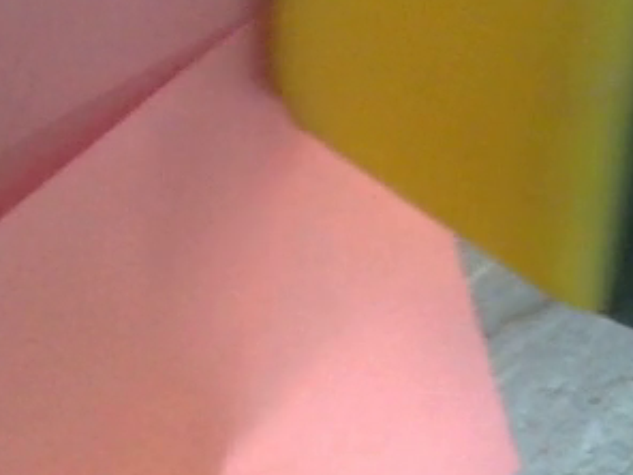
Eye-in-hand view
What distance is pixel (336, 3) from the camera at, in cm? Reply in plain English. I'd estimate 7.7 centimetres.
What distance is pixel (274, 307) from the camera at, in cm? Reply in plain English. I'd estimate 10.1 centimetres.
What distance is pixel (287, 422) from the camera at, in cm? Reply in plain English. I'd estimate 10.8 centimetres.
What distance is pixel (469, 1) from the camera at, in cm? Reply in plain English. I'd estimate 6.7 centimetres.
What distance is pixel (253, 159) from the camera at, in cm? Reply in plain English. I'd estimate 9.2 centimetres.
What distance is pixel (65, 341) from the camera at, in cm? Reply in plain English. I'd estimate 8.4 centimetres.
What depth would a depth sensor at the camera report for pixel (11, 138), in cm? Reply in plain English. Around 7.5 centimetres.
